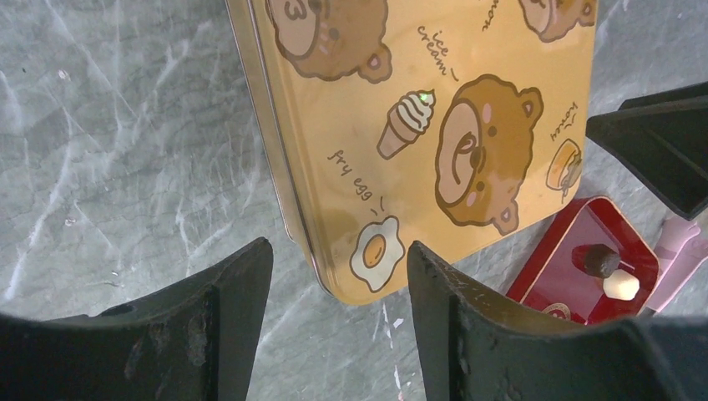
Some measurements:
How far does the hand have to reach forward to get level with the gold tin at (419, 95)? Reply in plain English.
To be level with the gold tin at (419, 95), the gripper must still advance 61 millimeters.
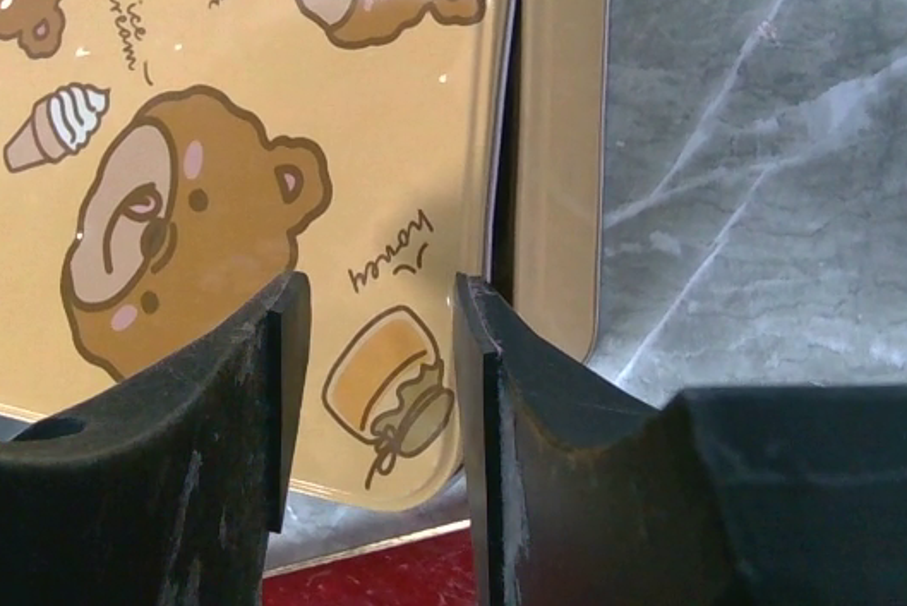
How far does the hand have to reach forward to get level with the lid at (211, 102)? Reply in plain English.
To be level with the lid at (211, 102), the gripper must still advance 55 millimeters.
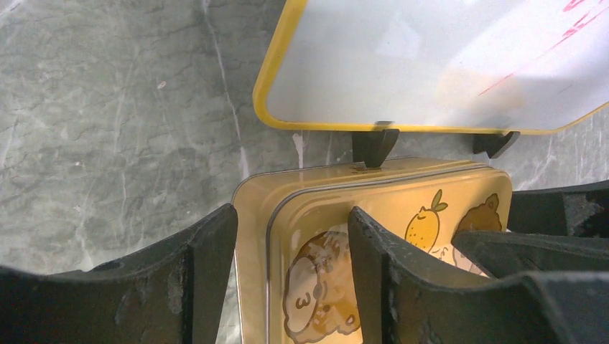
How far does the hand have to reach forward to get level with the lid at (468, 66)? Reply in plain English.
To be level with the lid at (468, 66), the gripper must still advance 81 millimeters.
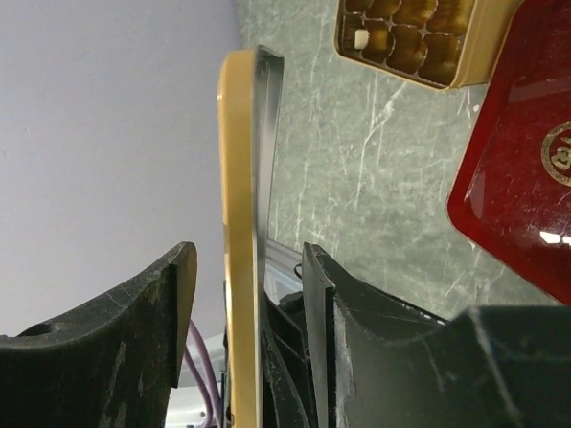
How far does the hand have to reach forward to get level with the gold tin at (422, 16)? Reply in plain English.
To be level with the gold tin at (422, 16), the gripper must still advance 306 millimeters.
